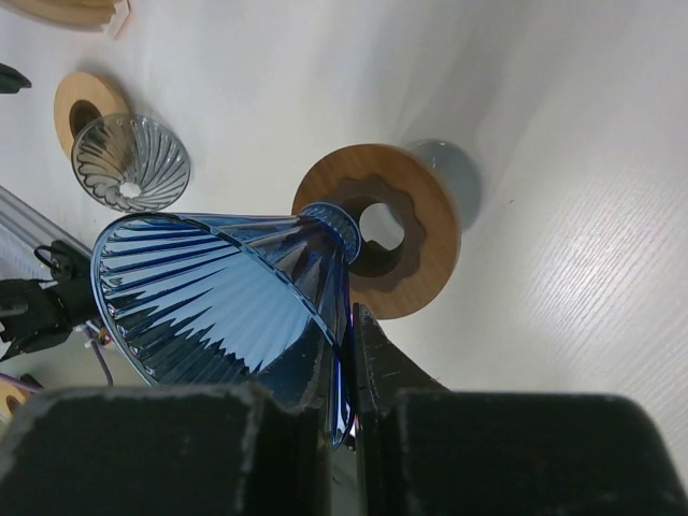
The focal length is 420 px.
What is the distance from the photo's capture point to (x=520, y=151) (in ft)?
1.037

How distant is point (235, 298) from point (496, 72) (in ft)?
0.840

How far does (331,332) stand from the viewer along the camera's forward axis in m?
0.107

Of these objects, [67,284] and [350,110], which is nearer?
[350,110]

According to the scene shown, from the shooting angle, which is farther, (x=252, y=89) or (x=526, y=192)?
(x=252, y=89)

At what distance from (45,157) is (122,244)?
0.568m

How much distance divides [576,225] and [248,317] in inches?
10.25

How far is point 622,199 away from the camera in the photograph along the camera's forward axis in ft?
0.975

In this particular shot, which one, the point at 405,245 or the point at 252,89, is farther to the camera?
the point at 252,89

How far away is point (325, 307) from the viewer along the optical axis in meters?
0.116

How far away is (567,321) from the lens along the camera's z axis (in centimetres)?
34.0

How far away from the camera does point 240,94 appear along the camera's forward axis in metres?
0.406

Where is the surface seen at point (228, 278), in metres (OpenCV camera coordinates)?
(-0.049, 0.007, 0.169)

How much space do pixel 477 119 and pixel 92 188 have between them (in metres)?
0.367

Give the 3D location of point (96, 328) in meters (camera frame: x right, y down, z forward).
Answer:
(-0.382, 0.102, 0.630)

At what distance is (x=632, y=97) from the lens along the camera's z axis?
27.6 cm

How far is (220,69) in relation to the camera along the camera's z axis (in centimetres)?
40.7

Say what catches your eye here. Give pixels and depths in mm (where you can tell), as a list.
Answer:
- ring (414,242)
- dripper wall (216,291): 168 mm
